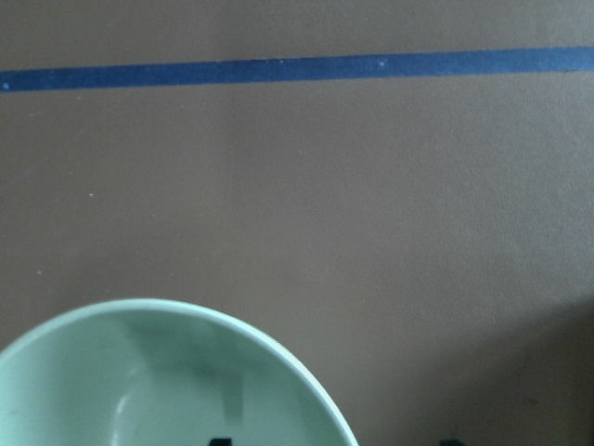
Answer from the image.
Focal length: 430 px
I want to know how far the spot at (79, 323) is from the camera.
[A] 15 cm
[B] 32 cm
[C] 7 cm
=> [A]
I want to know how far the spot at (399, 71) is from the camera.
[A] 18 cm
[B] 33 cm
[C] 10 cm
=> [A]
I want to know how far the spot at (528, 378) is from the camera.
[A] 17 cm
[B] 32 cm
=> [A]
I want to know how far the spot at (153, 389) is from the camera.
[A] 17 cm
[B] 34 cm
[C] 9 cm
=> [A]
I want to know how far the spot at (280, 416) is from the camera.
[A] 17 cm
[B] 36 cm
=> [A]
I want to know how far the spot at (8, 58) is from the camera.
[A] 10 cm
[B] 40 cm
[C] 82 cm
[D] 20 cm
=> [D]
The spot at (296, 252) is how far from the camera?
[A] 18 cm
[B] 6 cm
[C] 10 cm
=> [A]
